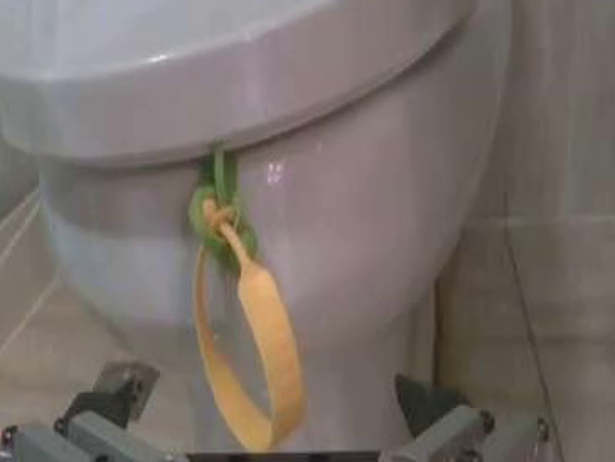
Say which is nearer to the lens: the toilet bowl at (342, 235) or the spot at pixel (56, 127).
spot at pixel (56, 127)
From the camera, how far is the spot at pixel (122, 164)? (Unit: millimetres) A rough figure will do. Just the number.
243
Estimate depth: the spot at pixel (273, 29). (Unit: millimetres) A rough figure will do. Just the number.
238
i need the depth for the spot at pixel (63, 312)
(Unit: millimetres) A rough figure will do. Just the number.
962
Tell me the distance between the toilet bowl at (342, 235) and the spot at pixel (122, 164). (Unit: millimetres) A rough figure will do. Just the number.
112
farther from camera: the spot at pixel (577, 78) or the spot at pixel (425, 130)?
spot at pixel (577, 78)
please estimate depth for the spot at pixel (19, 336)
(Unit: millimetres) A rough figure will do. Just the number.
922
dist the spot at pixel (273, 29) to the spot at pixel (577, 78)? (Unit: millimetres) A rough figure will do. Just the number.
784
